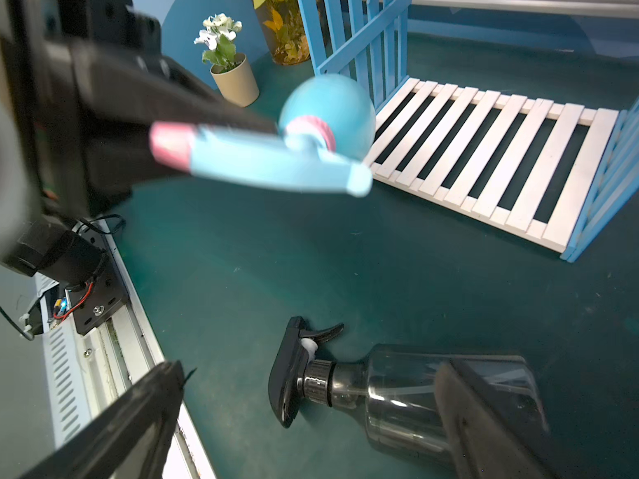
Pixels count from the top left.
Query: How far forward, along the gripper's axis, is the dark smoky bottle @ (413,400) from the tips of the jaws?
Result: 5.8 cm
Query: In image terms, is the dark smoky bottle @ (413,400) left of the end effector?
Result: no
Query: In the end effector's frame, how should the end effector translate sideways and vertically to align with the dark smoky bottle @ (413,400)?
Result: right: 7.4 cm, down: 9.9 cm
